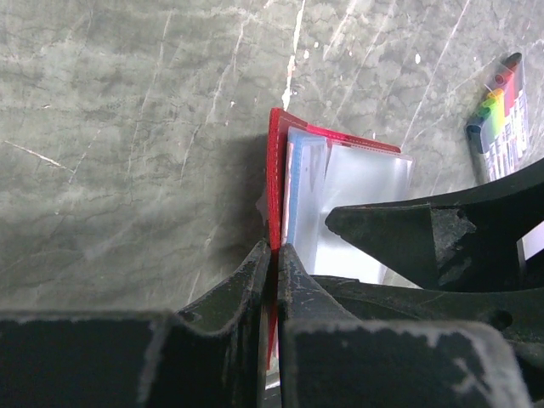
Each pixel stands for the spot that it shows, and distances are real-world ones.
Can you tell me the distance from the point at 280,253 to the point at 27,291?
9.2cm

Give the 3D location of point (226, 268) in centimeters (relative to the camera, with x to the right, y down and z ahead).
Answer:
(-2.3, 3.3, 19.2)

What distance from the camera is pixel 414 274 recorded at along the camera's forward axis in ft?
0.628

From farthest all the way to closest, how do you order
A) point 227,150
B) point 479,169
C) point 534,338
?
1. point 479,169
2. point 227,150
3. point 534,338

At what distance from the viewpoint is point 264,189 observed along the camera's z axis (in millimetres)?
196

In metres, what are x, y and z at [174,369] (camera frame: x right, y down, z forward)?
(-0.010, 0.017, 0.037)

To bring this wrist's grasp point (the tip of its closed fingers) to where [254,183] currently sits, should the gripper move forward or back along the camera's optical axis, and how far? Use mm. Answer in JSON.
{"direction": "forward", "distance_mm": 41}

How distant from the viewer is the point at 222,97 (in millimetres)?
166

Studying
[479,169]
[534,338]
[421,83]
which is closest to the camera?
[534,338]

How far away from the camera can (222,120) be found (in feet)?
0.554

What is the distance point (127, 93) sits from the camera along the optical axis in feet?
0.461

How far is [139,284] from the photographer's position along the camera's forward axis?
0.163m

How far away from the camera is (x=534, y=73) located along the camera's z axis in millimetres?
428

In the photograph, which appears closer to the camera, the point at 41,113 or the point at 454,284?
the point at 41,113

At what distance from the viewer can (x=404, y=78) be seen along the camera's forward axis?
0.828 ft

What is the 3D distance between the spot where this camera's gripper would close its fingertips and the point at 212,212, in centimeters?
4.4

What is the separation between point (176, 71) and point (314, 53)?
8.0 centimetres

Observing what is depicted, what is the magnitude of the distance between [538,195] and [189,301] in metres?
0.165

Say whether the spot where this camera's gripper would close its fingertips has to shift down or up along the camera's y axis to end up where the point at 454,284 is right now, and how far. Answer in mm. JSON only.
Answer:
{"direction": "down", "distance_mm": 23}

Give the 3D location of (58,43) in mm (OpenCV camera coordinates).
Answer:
(-70, -52, 123)

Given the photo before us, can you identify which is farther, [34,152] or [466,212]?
[466,212]

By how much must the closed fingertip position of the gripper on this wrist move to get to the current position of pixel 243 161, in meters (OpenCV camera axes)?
(-0.016, -0.039, 0.033)

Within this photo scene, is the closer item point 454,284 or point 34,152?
point 34,152

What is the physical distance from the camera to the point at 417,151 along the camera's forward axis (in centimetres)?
29.0

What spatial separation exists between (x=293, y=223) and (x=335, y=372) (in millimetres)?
121

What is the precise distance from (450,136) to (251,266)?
0.277m

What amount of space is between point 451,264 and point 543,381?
0.081 m
